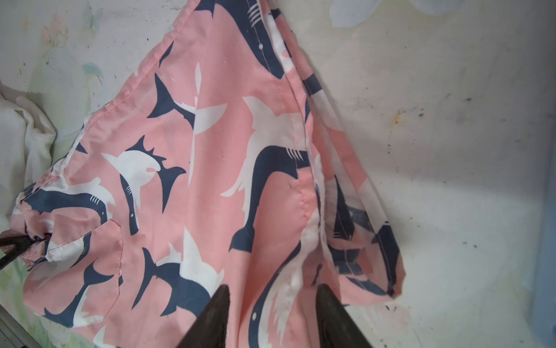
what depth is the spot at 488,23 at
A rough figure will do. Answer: around 13 cm
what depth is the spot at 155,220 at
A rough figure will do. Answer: around 22 cm
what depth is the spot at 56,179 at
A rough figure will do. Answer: around 24 cm
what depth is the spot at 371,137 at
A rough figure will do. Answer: around 15 cm
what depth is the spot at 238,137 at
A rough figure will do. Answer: around 16 cm
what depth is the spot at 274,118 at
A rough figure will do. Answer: around 16 cm
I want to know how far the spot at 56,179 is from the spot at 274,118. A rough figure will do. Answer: around 29 cm
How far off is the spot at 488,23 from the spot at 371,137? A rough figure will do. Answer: around 9 cm
